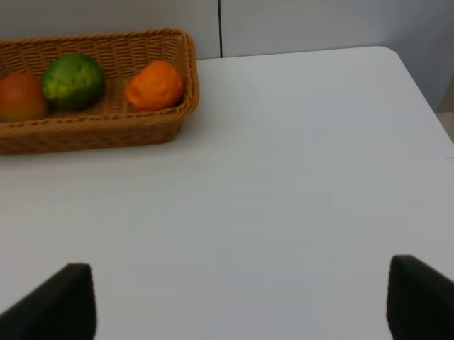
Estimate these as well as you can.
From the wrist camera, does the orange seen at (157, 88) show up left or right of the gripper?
left
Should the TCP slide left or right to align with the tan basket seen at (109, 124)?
left
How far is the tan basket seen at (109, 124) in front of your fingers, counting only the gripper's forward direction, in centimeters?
37.2cm
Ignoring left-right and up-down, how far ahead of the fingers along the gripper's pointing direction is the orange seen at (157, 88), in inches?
16.4in
